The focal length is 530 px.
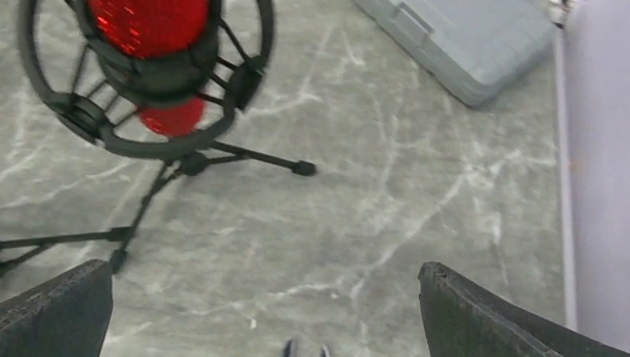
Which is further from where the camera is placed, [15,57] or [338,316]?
[15,57]

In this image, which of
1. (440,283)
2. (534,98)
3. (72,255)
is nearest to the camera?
(440,283)

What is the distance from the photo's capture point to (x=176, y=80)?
0.630 ft

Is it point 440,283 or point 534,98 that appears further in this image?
point 534,98

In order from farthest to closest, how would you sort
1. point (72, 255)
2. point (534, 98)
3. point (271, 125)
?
point (534, 98)
point (271, 125)
point (72, 255)

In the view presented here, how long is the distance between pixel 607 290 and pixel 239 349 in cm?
32.1

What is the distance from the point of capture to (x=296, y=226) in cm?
46.7

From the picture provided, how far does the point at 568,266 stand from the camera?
483mm

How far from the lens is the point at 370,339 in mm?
431

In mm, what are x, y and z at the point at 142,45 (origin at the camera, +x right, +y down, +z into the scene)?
(-57, -44, 173)

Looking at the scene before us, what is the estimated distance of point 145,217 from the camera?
17.87 inches

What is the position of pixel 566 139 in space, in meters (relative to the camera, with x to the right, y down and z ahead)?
(0.253, -0.039, 0.549)

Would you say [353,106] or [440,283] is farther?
[353,106]

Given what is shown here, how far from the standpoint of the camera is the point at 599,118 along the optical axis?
54.2 centimetres

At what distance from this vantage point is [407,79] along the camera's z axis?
55.2 cm

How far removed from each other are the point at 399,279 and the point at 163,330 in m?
0.204

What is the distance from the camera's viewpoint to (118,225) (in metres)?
0.449

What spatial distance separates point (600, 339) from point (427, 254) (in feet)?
0.533

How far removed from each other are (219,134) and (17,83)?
0.399 metres

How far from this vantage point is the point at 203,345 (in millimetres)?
413

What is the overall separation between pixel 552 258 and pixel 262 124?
0.293m

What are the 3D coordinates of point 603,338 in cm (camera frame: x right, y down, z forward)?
(24.6, 13.6, 45.5)

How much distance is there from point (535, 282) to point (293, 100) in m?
0.280
